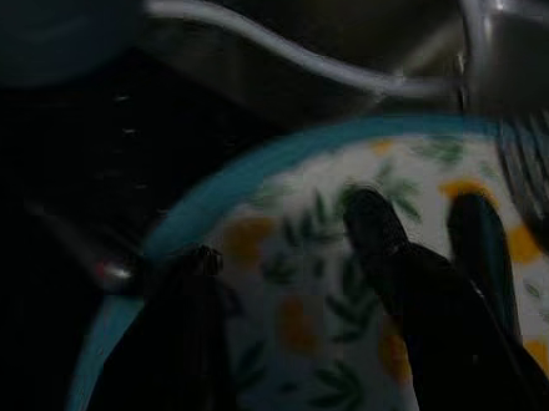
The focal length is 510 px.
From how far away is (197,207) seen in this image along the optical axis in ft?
0.484

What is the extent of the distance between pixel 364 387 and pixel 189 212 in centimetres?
6.7

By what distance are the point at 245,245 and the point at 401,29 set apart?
37.9 cm

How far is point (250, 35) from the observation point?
305mm

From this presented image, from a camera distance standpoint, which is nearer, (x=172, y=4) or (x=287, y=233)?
(x=287, y=233)

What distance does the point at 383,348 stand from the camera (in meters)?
0.131

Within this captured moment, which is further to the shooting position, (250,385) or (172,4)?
(172,4)

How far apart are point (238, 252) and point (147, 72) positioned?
0.139 meters

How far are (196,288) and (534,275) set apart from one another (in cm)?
10.4

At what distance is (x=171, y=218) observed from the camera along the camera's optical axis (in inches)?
5.71

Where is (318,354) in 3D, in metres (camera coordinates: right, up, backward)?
(0.011, -0.038, -0.130)

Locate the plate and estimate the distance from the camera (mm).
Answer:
[313,334], 133 mm

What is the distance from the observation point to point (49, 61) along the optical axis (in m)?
0.244

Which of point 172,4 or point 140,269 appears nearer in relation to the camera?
point 140,269

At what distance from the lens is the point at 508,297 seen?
0.137 metres

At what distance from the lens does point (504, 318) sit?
0.131 metres

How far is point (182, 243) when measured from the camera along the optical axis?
142mm

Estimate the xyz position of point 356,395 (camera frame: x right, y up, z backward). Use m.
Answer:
(0.020, -0.046, -0.124)
